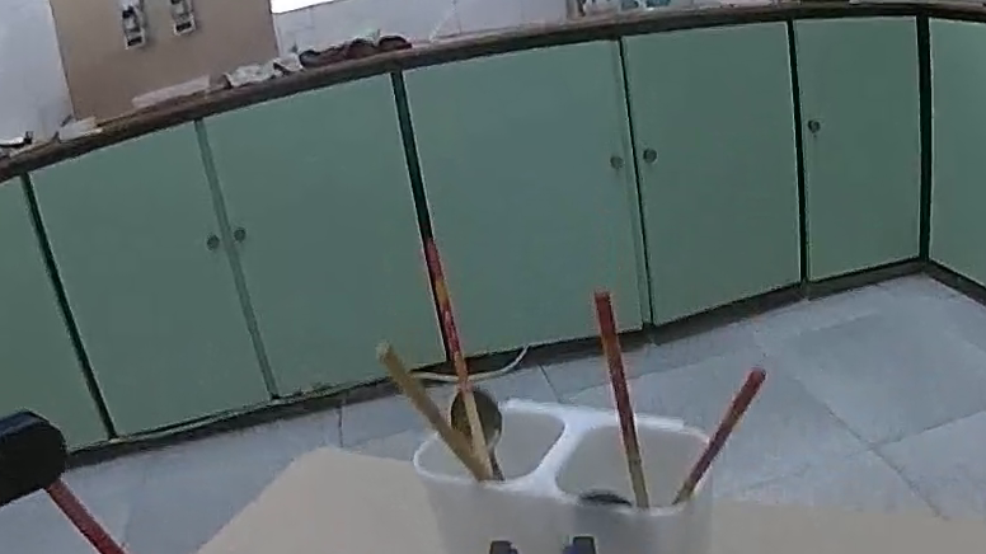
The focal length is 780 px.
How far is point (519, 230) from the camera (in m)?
1.734
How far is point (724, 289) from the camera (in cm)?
191.6
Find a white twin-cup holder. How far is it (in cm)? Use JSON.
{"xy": [554, 451], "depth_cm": 39.5}
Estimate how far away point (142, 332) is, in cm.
163.7
